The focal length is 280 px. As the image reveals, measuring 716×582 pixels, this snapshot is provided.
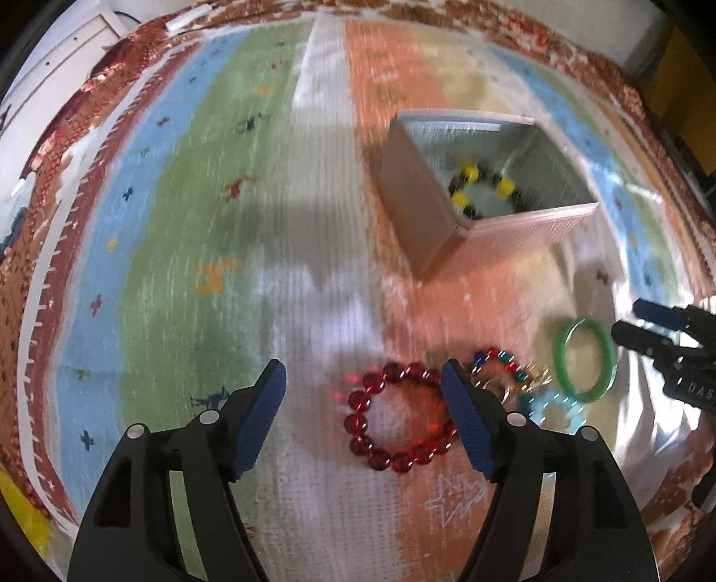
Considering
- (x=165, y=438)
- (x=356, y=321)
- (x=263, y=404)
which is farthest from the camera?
(x=356, y=321)

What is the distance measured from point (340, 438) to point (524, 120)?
270 mm

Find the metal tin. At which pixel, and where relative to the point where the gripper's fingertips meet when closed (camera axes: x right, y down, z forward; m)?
(430, 211), offset (0.036, -0.080, 0.007)

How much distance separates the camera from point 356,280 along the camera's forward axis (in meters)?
0.175

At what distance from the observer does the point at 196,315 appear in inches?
6.03

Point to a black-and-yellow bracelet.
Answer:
(486, 190)

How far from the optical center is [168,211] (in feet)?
0.591

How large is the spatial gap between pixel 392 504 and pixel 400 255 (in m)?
0.163

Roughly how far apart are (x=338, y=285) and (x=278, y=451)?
0.109 meters

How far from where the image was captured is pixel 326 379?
0.153 meters

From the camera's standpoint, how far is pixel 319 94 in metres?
0.242

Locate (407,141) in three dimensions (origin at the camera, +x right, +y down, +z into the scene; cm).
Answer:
(2.5, -8.7, 13.6)

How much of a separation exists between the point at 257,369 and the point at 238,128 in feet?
0.741

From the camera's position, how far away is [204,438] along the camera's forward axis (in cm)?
6.1

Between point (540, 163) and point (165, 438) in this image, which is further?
point (540, 163)

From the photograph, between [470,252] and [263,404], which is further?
[470,252]

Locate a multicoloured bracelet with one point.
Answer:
(506, 365)

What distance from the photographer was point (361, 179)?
0.668ft

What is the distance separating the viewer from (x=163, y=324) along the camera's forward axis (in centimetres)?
14.9

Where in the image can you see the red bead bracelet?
[398,419]

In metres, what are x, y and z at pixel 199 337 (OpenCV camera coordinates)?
(-0.102, 0.026, 0.149)
